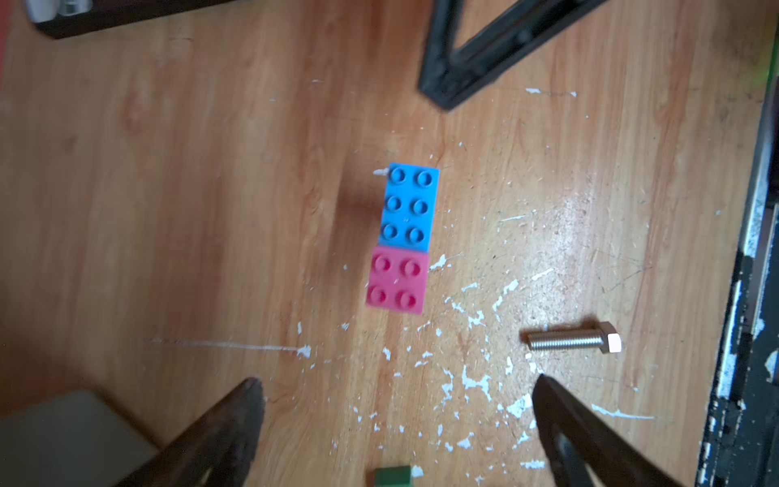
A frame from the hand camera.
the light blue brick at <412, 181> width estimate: 2.9 centimetres
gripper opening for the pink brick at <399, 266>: 3.1 centimetres
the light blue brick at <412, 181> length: 4.5 centimetres
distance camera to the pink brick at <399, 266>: 14.9 centimetres
